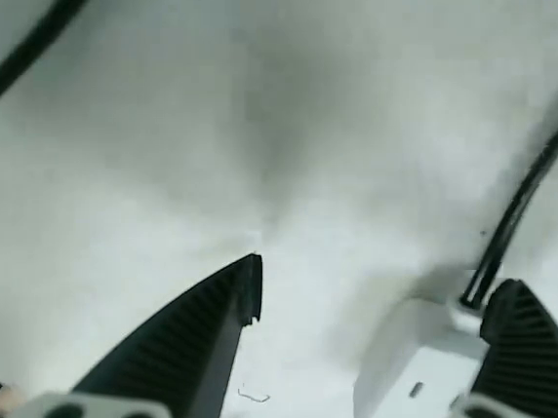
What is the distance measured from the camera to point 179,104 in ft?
0.387

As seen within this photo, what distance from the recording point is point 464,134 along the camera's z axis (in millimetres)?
108

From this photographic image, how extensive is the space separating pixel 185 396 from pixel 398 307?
0.268 ft

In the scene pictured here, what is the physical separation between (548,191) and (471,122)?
0.096ft

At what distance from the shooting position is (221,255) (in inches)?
5.66

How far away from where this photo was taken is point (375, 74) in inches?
4.09

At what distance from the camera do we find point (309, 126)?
0.373ft

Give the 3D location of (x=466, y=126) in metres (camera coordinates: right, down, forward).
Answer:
(0.045, -0.020, 0.106)

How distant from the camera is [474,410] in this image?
0.075 m

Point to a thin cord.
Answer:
(521, 206)

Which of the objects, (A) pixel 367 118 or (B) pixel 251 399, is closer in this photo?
(A) pixel 367 118

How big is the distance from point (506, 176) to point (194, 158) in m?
0.083

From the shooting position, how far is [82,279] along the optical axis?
0.534 feet

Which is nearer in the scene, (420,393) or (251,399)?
(420,393)

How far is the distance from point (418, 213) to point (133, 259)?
0.314 feet

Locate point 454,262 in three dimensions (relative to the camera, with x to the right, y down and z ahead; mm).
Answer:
(51, 16, 128)

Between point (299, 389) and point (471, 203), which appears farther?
point (299, 389)

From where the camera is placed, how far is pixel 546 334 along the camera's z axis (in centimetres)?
9.5
